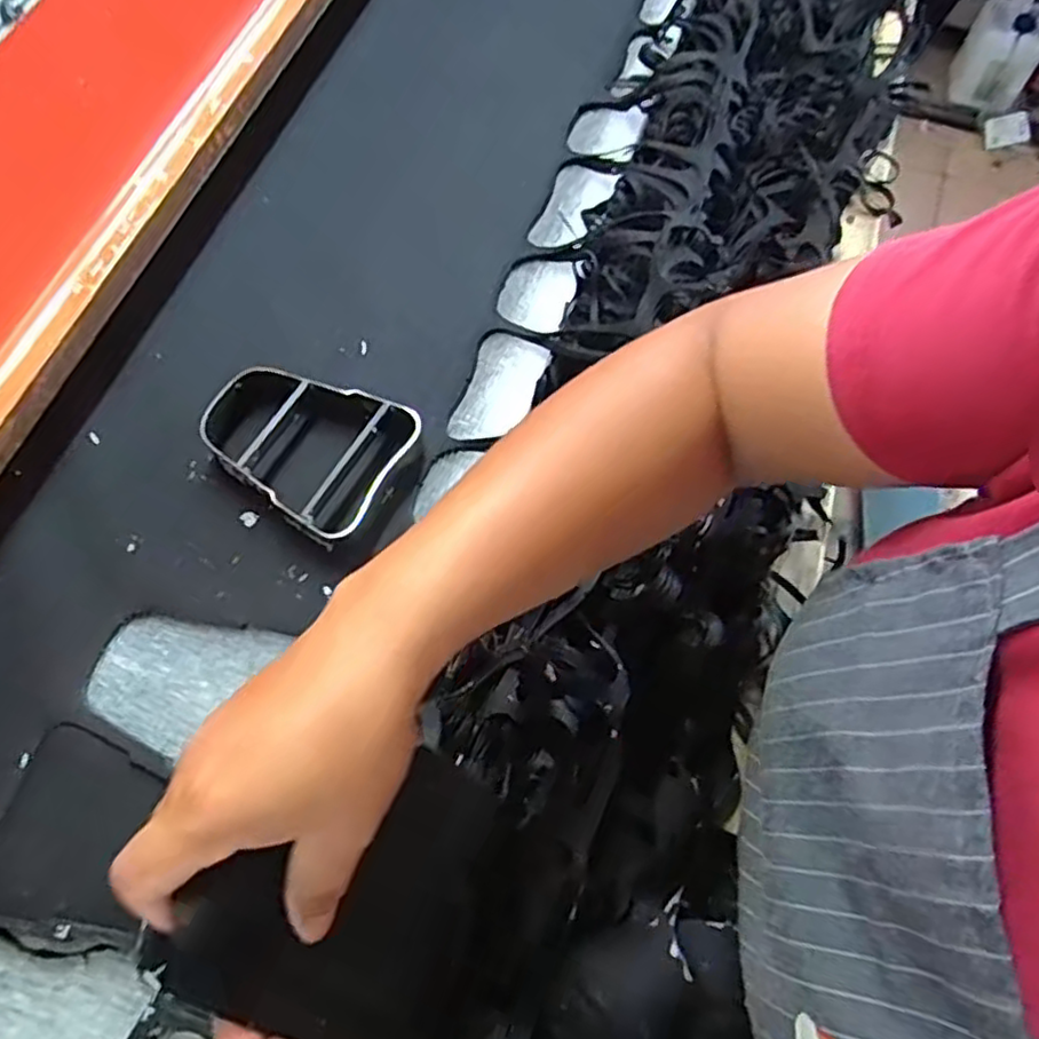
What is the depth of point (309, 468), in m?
0.50
